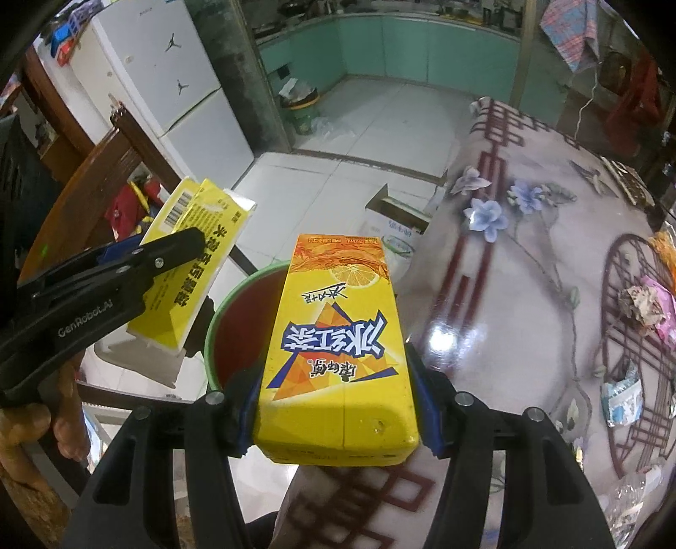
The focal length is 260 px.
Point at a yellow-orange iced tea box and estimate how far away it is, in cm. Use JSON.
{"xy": [336, 399], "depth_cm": 8.3}
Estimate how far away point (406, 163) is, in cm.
133.6
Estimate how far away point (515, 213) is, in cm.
26.7
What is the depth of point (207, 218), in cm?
14.6
